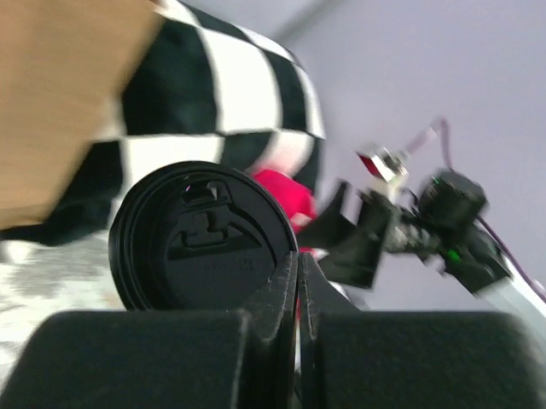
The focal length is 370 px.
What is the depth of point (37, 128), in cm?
26.5
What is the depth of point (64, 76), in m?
0.234
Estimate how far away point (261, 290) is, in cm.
9.8
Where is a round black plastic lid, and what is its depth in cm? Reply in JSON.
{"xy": [203, 238], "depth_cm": 17.0}
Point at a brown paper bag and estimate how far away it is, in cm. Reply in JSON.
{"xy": [40, 55], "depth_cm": 21.2}
